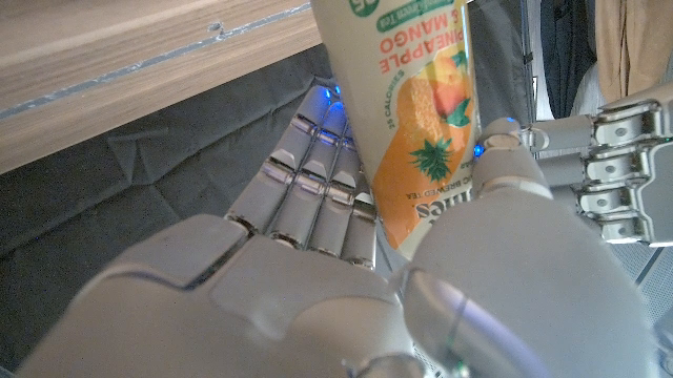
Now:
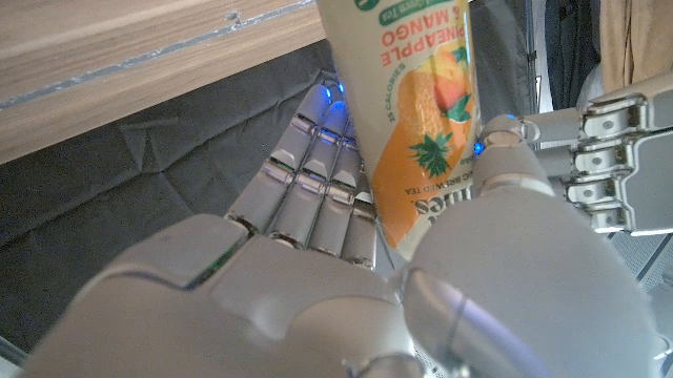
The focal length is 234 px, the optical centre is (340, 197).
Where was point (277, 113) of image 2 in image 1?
[270, 122]
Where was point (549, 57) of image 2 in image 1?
[545, 57]
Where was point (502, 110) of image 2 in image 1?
[499, 112]
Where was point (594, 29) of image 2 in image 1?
[589, 29]
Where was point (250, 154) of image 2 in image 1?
[244, 164]
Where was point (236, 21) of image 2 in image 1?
[219, 32]
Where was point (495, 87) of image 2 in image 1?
[492, 89]
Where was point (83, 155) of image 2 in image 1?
[70, 169]
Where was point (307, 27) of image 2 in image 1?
[299, 34]
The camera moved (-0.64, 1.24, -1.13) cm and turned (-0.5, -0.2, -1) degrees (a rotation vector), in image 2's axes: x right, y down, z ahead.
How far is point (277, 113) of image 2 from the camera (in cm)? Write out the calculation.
In image 1: (270, 122)
Lens distortion: small, but non-square pixels can throw off triangulation
Estimated depth: about 53.0 cm
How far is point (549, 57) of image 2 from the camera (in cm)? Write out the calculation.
In image 1: (545, 57)
Lens distortion: small, but non-square pixels can throw off triangulation
Estimated depth: about 131.8 cm
